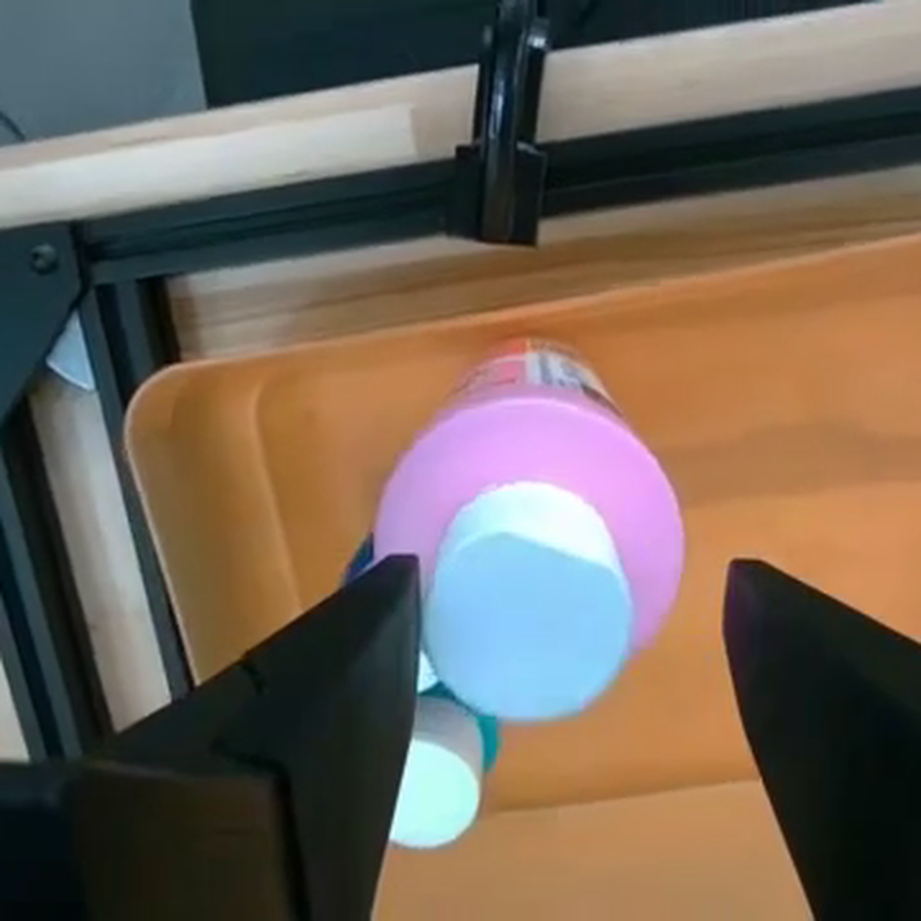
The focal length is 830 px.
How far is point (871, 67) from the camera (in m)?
0.23
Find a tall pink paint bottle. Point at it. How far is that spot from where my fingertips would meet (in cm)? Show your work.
Where the fingertips would meet: pixel (578, 612), depth ≈ 11.0 cm
Tall pink paint bottle: pixel (528, 495), depth ≈ 11.4 cm
Ahead = object depth - fingertip depth = 11.4 - 11.0 = 0.4 cm
Right of the fingertips ≈ -0.6 cm
Down from the fingertips ≈ -1.5 cm
Straight-line distance = √(ahead² + right² + down²) = √(0.4² + (-0.6)² + (-1.5)²) = 1.7 cm
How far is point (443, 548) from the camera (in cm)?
11.0
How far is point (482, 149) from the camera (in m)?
0.22
